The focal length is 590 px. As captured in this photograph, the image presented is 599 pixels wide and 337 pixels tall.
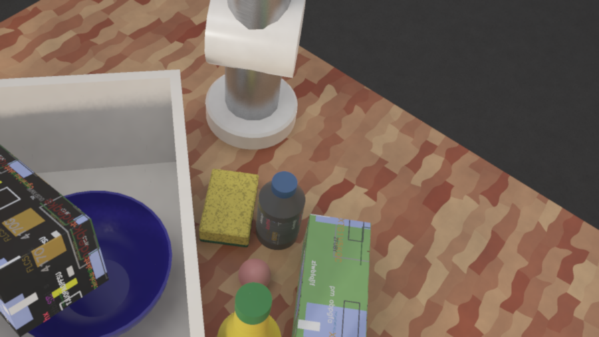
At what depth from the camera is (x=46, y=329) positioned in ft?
2.097

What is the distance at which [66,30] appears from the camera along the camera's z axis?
95.2 cm

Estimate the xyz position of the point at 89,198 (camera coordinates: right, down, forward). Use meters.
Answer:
(-0.251, 0.036, 0.701)

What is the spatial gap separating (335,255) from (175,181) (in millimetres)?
259

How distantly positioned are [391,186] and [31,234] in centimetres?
48.8

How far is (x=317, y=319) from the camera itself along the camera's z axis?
63.1cm

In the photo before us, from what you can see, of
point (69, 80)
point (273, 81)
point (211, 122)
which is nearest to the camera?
point (69, 80)

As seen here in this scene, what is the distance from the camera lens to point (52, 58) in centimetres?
91.4

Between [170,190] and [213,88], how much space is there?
0.558ft

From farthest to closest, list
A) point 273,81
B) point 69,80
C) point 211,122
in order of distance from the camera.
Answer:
point 211,122, point 273,81, point 69,80

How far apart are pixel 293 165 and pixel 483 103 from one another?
4.830 feet

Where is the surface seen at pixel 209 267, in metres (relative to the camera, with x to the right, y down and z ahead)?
(-0.113, 0.125, 0.739)

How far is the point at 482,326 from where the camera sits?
28.82 inches

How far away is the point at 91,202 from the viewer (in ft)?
2.318

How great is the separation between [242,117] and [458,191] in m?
0.328

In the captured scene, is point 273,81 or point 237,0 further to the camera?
point 273,81

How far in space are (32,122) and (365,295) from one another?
444 mm

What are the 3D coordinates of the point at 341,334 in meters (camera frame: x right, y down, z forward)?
(0.044, 0.176, 0.624)

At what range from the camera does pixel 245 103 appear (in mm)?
812

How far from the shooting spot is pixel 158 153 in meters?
0.800

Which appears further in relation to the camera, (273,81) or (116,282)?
(273,81)

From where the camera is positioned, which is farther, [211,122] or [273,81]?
[211,122]

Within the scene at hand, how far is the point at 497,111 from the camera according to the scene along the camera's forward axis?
83.19 inches
